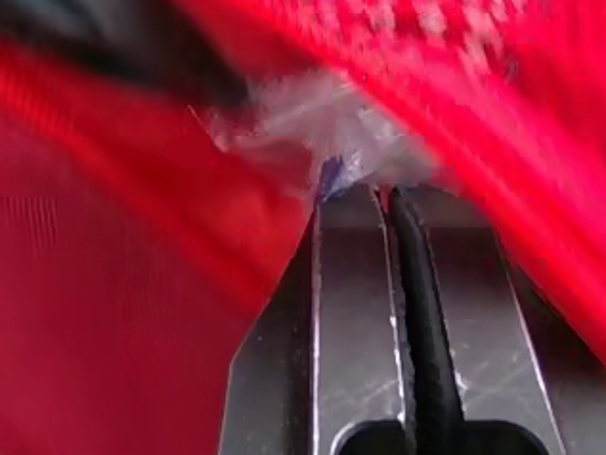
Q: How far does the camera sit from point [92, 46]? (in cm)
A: Approx. 8.0 centimetres
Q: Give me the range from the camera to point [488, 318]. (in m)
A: Approx. 0.066 metres
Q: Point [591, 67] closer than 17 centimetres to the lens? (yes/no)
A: Yes
